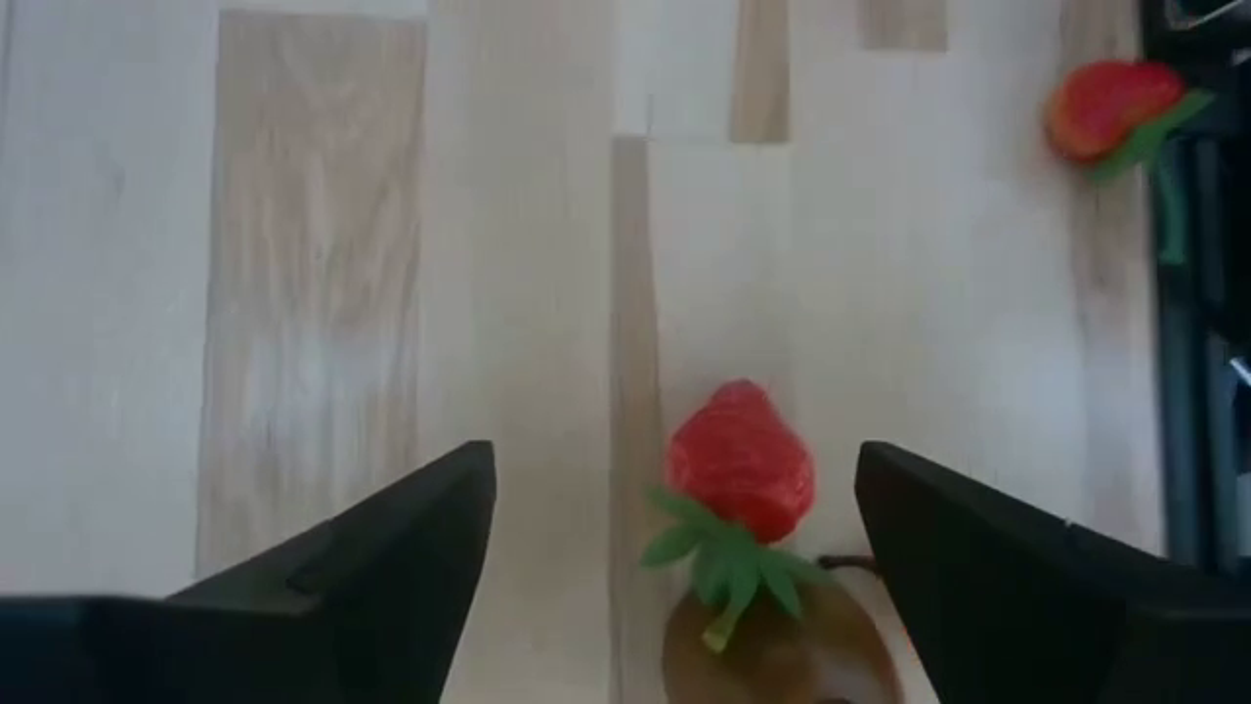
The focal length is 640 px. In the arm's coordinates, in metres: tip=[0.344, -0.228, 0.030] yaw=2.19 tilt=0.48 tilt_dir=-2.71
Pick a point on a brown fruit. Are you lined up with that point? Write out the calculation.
Brown fruit: pixel (780, 656)
Where the gripper would land: (671, 464)
Error right in the picture: about 0.019 m
Error up in the picture: about -0.036 m
Picture right, in the arm's axes = (cos(yaw), sin(yaw)) = (cos(2.19), sin(2.19)) = (-0.580, 0.814)
Picture up, in the arm's axes = (-sin(yaw), cos(yaw)) = (-0.814, -0.580)
Move = error right * picture right + error up * picture up = 0.019 * (-0.580, 0.814) + (-0.036) * (-0.814, -0.580) = (0.018, 0.036) m
Target = tip + move = (0.344, -0.228) + (0.018, 0.036) = (0.362, -0.192) m
Length of the move = sqrt(0.018^2 + 0.036^2) = 0.040 m
Lined up (within 0.02 m)? 0.040 >= 0.02, so no
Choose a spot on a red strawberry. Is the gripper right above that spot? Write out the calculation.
Red strawberry: pixel (741, 464)
Where the gripper would land: (671, 464)
Error right in the picture: about 0.013 m
Error up in the picture: about 0.001 m
Picture right, in the arm's axes = (cos(yaw), sin(yaw)) = (cos(2.19), sin(2.19)) = (-0.580, 0.814)
Picture up, in the arm's axes = (-sin(yaw), cos(yaw)) = (-0.814, -0.580)
Move = error right * picture right + error up * picture up = 0.013 * (-0.580, 0.814) + 0.001 * (-0.814, -0.580) = (-0.008, 0.010) m
Target = tip + move = (0.344, -0.228) + (-0.008, 0.010) = (0.336, -0.218) m
Length of the move = sqrt((-0.008)^2 + 0.010^2) = 0.013 m
Lined up (within 0.02 m)? 0.013 < 0.02, so yes
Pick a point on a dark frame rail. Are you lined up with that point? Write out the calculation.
Dark frame rail: pixel (1197, 294)
Where the gripper would land: (671, 464)
Error right in the picture: about 0.143 m
Error up in the picture: about 0.043 m
Picture right, in the arm's axes = (cos(yaw), sin(yaw)) = (cos(2.19), sin(2.19)) = (-0.580, 0.814)
Picture up, in the arm's axes = (-sin(yaw), cos(yaw)) = (-0.814, -0.580)
Move = error right * picture right + error up * picture up = 0.143 * (-0.580, 0.814) + 0.043 * (-0.814, -0.580) = (-0.118, 0.091) m
Target = tip + move = (0.344, -0.228) + (-0.118, 0.091) = (0.226, -0.137) m
Length of the move = sqrt((-0.118)^2 + 0.091^2) = 0.149 m
Lined up (within 0.02 m)? 0.149 >= 0.02, so no
